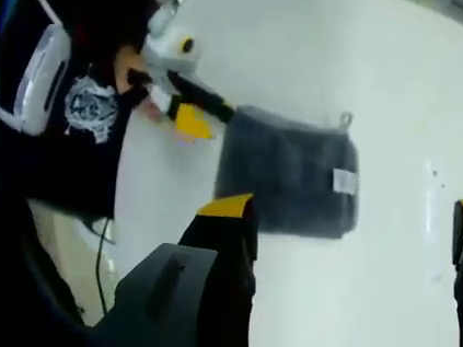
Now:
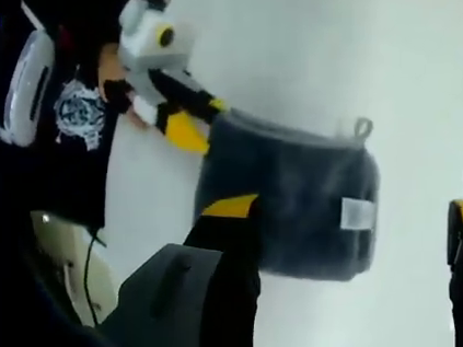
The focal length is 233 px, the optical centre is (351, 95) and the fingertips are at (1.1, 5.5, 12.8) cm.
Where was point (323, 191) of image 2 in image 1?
[317, 164]
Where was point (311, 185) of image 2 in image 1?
[308, 160]
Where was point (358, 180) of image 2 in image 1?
[343, 158]
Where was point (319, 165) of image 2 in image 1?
[314, 145]
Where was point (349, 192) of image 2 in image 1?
[337, 165]
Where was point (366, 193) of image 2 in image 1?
[349, 168]
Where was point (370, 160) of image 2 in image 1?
[352, 143]
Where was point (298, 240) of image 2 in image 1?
[297, 203]
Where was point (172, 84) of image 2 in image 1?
[187, 85]
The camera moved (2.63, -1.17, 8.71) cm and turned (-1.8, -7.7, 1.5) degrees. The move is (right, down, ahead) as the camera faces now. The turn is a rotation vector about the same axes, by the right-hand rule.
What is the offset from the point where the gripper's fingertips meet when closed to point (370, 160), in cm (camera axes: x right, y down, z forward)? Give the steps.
Same point in image 1: (352, 143)
Lens distortion: small
Corrected for the turn = (352, 143) rotated by (1.8, 7.7, -1.5) degrees = (385, 135)
Shift in y = 135 − 160 = -25 px
Pixels from centre = 135 − 95 = 40 px
Depth = (focal length × move down − pixels from centre × move ahead) / shift = (233 × (-1.17) − 40 × 8.71) / (-25) = (-272.61 − 348.4) / (-25) = -621.01 / (-25) = 24.8 cm
Right of the camera ≈ 2.1 cm
Down from the camera ≈ 7.1 cm
From the fingertips = (right, down, depth) − fingertips = (2.1, 7.1, 24.8) − (1.1, 5.5, 12.8) = (1.0, 1.6, 12.0) cm
Would the fingertips close on that exact spot? no
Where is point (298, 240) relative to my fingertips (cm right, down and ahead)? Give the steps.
Same point in image 1: (297, 203)
Lens distortion: too large to triangulate
Depth by eye ≈ 18.3 cm
Right of the camera ≈ -5.0 cm
Down from the camera ≈ 13.5 cm
From the fingertips = (right, down, depth) − fingertips = (-5.0, 13.5, 18.3) − (1.1, 5.5, 12.8) = (-6.1, 8.0, 5.5) cm
Would the fingertips close on that exact spot? no
